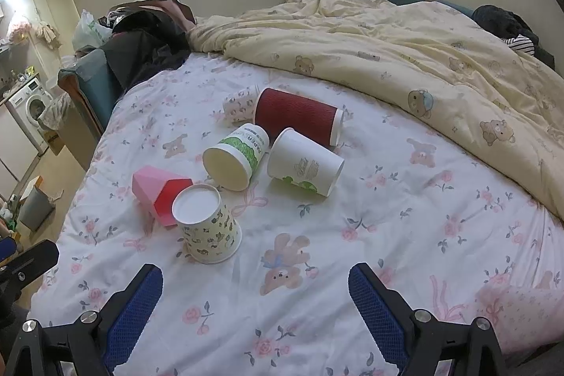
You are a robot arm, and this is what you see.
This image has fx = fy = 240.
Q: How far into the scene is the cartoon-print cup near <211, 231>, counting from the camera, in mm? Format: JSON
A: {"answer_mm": 236}
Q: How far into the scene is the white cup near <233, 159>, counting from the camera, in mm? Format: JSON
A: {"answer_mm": 290}
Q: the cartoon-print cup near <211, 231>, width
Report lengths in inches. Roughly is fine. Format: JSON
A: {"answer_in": 2}
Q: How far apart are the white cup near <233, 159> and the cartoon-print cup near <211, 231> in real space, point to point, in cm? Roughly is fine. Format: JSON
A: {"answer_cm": 10}
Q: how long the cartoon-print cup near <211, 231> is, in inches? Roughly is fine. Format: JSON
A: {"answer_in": 3}
